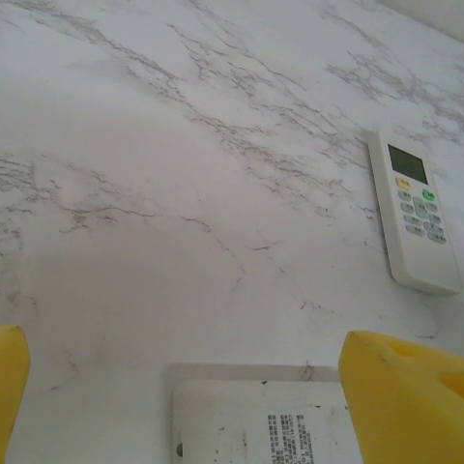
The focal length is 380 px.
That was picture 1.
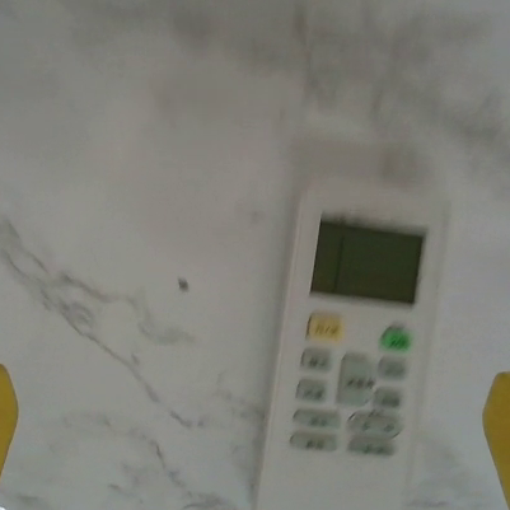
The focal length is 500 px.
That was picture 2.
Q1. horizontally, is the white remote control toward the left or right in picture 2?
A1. right

